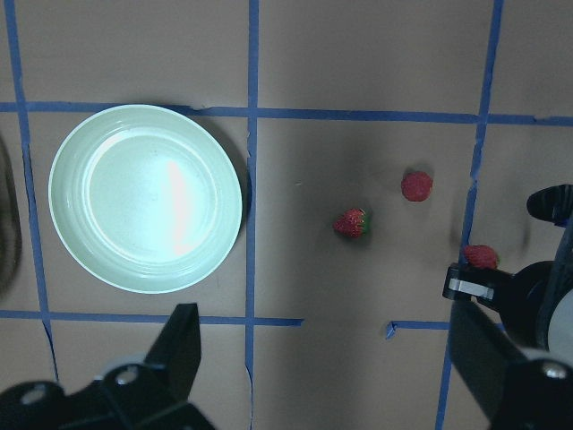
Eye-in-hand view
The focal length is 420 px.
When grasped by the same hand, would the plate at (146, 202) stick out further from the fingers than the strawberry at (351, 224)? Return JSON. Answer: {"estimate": "yes"}
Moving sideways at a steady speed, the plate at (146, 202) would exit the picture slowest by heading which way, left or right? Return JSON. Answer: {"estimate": "right"}
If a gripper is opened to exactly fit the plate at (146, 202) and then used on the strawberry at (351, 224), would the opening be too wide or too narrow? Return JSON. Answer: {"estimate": "too wide"}
